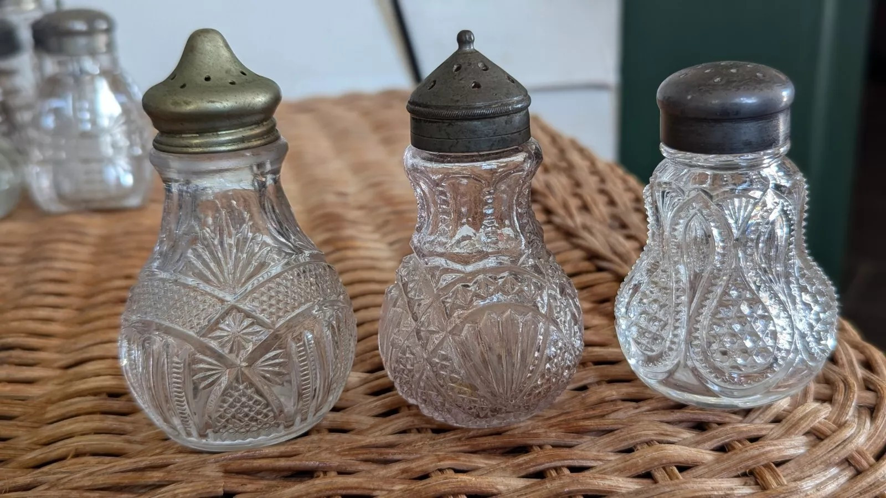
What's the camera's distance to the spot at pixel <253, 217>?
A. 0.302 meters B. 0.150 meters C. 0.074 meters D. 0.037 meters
A.
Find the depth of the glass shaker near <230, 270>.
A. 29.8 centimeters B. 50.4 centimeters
A.
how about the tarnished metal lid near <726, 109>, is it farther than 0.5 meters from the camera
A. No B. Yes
A.
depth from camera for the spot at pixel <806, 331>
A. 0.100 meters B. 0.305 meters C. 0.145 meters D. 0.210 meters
B.
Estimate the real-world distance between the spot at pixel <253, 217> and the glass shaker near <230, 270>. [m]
0.013 meters
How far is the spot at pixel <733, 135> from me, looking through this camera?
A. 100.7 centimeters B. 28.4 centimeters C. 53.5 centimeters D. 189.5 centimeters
B.
